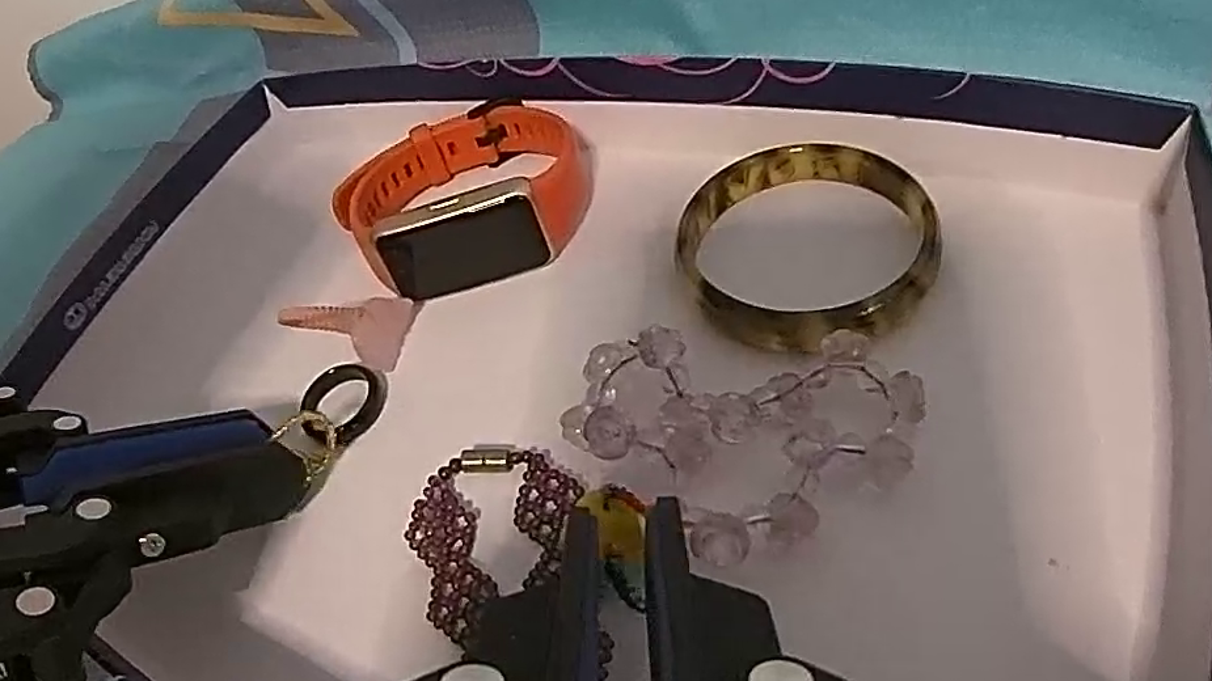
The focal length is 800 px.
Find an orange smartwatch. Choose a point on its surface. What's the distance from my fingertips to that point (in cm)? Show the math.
Where the fingertips would meet: at (618, 553), depth: about 12.9 cm
Orange smartwatch: at (507, 227), depth: about 19.1 cm
Ahead = object depth - fingertip depth = 19.1 - 12.9 = 6.2 cm
Right of the fingertips: about -2.6 cm
Down from the fingertips: about -6.2 cm
Straight-line distance = sqrt(ahead^2 + right^2 + down^2) = sqrt(6.2^2 + (-2.6)^2 + (-6.2)^2) = 9.1 cm
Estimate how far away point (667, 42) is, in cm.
27.8
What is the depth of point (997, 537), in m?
0.128
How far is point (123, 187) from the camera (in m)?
0.310
